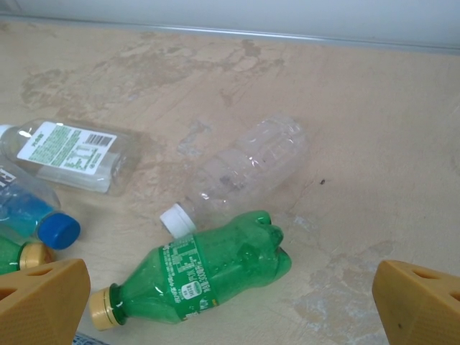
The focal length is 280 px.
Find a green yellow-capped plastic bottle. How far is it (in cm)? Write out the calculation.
Pixel: (208, 277)
Opposite edges: (116, 306), (283, 236)
Span in the image = √((283 - 116)² + (306 - 236)²) = 181 px
Real span ≈ 14.0 cm
Depth = focal length · real span / span in the image = 280 · 14.0 / 181 = 21.7 cm
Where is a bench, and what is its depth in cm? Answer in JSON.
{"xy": [360, 144], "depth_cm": 33.9}
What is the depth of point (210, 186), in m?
0.25
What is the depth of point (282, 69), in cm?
41.5
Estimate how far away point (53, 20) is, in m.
0.51
